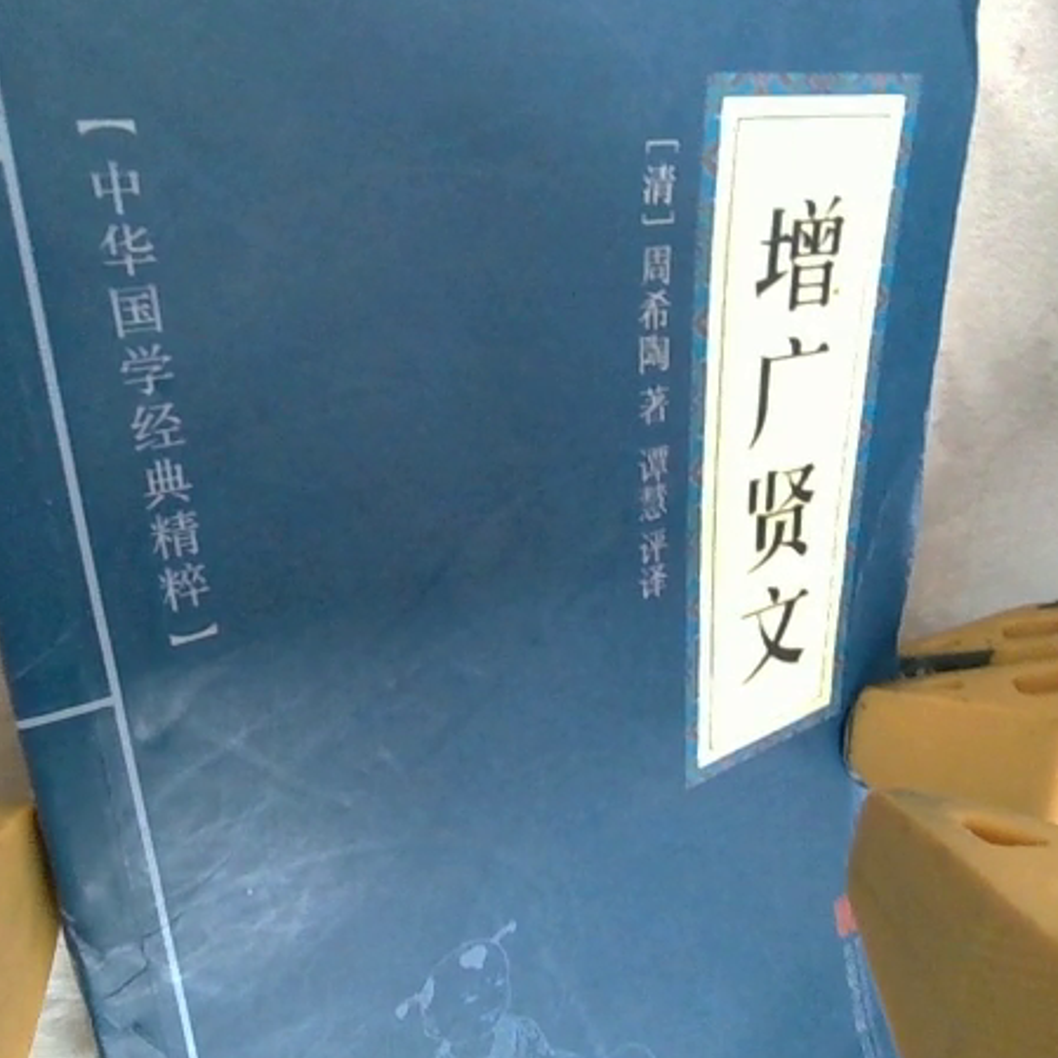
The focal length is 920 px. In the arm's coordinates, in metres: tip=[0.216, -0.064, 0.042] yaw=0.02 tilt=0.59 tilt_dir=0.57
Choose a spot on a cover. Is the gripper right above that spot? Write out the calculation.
Cover: at (408, 533)
Spot straight below the gripper: (390, 784)
Error right in the image ≈ 0.002 m
Error up in the image ≈ 0.030 m
Image right, in the arm's axes = (cos(yaw), sin(yaw)) = (cos(0.02), sin(0.02)) = (1.000, 0.020)
Image up, in the arm's axes = (-sin(yaw), cos(yaw)) = (-0.020, 1.000)
Move = error right × image right + error up × image up = 0.002 × (1.000, 0.020) + 0.030 × (-0.020, 1.000) = (0.001, 0.030) m
Goal = tip + move = (0.216, -0.064) + (0.001, 0.030) = (0.217, -0.034) m
Distance to move = √(0.001² + 0.030²) = 0.030 m
Lined up (within 0.02 m)? 0.030 ≥ 0.02, so no
